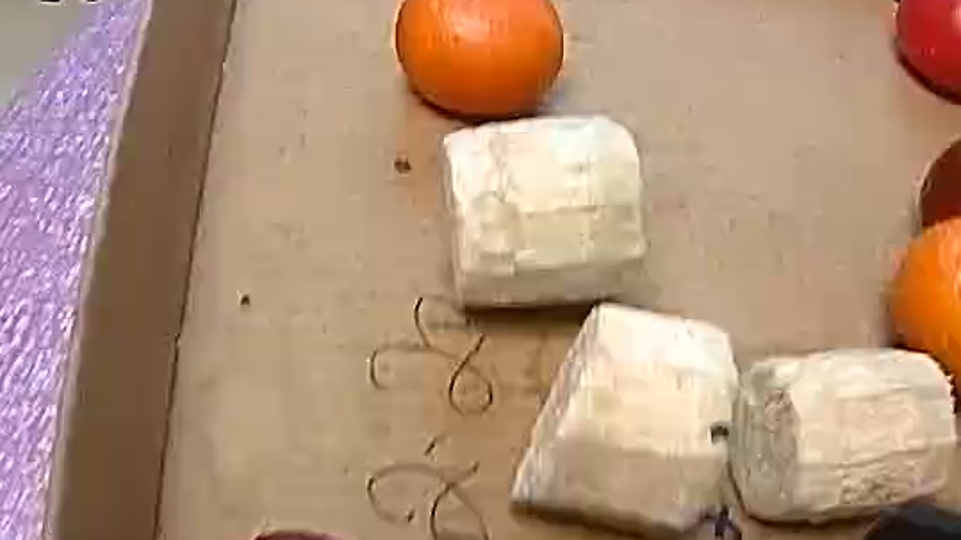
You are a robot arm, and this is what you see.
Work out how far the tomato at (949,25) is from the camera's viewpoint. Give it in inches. 9.6 in
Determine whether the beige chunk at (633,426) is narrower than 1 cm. Nope
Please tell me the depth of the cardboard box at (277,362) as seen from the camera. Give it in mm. 184 mm
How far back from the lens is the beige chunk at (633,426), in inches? 5.8 in
